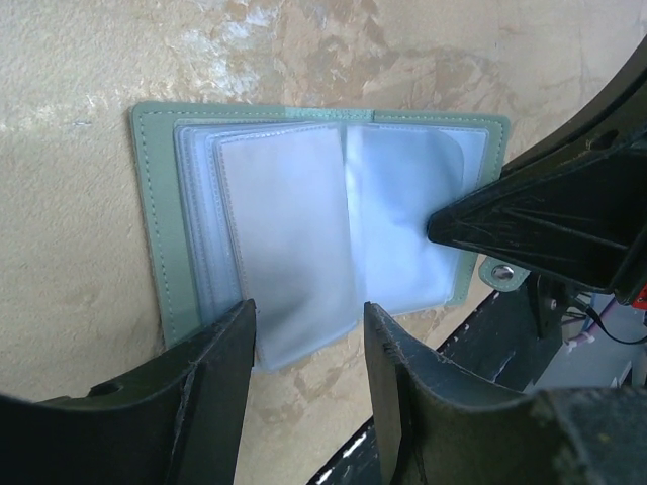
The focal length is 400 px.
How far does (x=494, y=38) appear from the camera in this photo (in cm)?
25.5

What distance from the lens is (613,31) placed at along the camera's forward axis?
38.7cm

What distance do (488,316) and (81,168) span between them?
0.276 metres

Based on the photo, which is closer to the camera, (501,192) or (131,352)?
(131,352)

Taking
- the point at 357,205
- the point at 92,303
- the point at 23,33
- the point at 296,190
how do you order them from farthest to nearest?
the point at 357,205, the point at 296,190, the point at 92,303, the point at 23,33

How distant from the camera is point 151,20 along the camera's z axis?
0.415ft

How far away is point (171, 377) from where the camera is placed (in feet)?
0.257

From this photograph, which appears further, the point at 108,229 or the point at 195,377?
the point at 108,229

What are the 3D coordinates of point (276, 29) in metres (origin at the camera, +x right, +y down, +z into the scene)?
(-0.021, -0.086, 0.155)

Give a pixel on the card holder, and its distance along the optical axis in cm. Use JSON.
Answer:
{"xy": [157, 212], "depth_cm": 13.5}

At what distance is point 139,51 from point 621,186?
0.588 feet

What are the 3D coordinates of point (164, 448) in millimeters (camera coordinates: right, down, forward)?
(-26, 32, 62)

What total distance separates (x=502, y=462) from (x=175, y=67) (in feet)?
0.471

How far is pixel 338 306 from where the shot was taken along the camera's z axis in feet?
0.604

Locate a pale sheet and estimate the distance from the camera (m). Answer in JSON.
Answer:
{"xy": [288, 244], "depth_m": 0.162}

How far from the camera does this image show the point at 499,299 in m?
0.306

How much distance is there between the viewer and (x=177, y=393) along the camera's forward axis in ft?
0.231

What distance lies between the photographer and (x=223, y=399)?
0.321ft

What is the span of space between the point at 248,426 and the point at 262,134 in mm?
125
